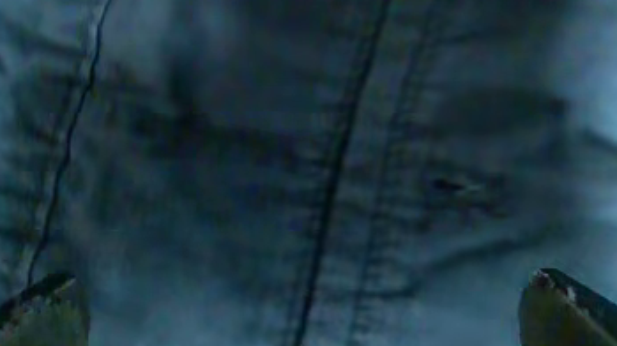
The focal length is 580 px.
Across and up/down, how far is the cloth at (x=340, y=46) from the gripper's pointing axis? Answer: 9 millimeters right / 21 millimeters up.
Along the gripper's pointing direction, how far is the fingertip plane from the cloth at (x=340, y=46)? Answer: 62 millimeters forward.
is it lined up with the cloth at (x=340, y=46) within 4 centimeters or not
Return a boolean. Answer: True
